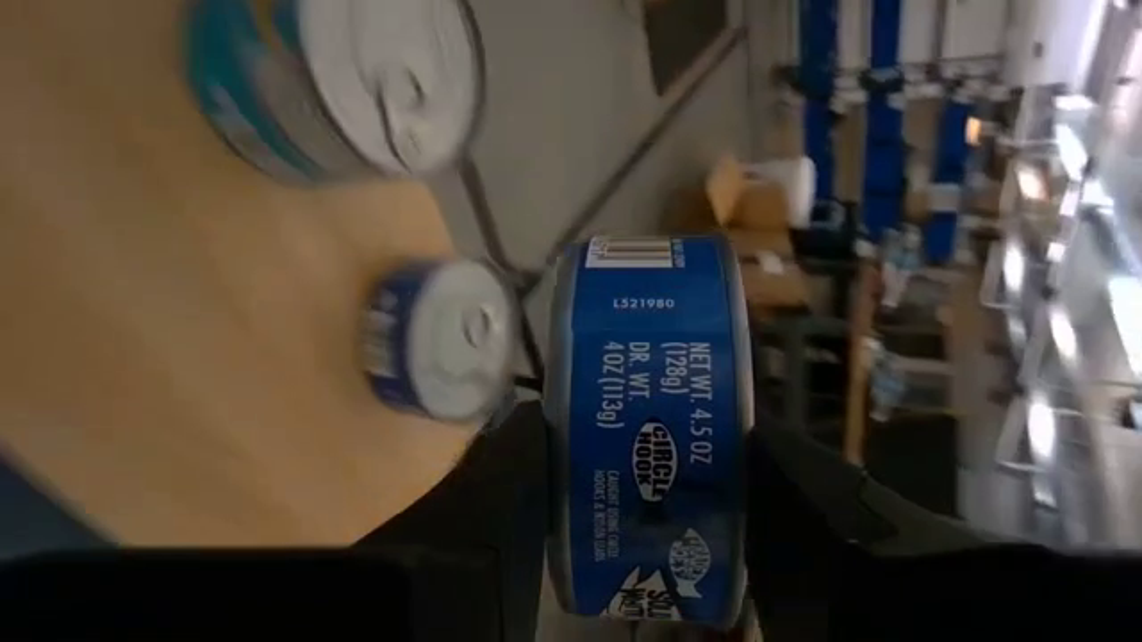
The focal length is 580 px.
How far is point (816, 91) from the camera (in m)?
4.27
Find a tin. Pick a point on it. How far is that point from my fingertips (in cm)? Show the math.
Where the fingertips would meet: at (633, 424), depth ~ 10.9 cm
Tin: at (441, 309), depth ~ 27.0 cm
Ahead = object depth - fingertip depth = 27.0 - 10.9 = 16.1 cm
Right of the fingertips ~ -7.3 cm
Down from the fingertips ~ -2.6 cm
Total distance = sqrt(ahead**2 + right**2 + down**2) = sqrt(16.1**2 + (-7.3)**2 + (-2.6)**2) = 17.9 cm
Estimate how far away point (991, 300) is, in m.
4.75
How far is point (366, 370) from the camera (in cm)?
27.0
